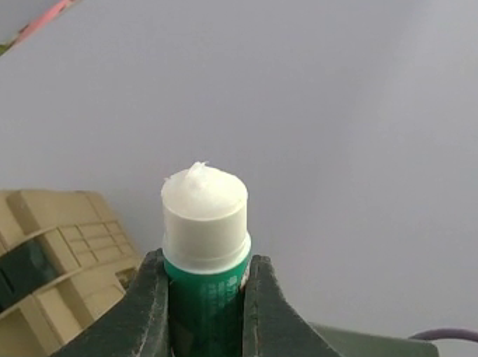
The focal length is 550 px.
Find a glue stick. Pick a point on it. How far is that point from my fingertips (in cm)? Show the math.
Where the fingertips would meet: at (215, 266), depth: about 14.9 cm
Glue stick: at (202, 198), depth: about 11.3 cm
Ahead = object depth - fingertip depth = 11.3 - 14.9 = -3.6 cm
Right of the fingertips: about -0.1 cm
Down from the fingertips: about -1.9 cm
Straight-line distance = sqrt(ahead^2 + right^2 + down^2) = sqrt((-3.6)^2 + (-0.1)^2 + (-1.9)^2) = 4.1 cm
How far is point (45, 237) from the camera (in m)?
0.590
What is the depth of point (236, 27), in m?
0.823
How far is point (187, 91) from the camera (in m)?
0.837
